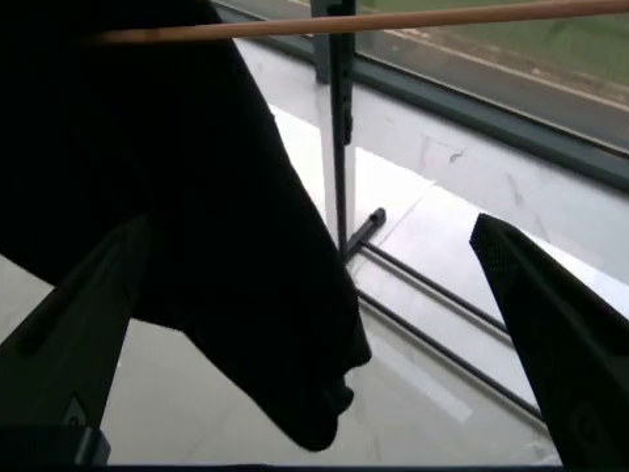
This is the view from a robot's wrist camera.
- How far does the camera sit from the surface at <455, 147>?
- In this image, the depth of the surface at <455, 147> is roughly 1.36m.
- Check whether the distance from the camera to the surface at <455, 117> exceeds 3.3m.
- No
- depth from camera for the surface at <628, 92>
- The surface at <628, 92> appears at a camera distance of 1.14m.
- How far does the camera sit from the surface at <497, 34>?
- The surface at <497, 34> is at a depth of 1.26m.
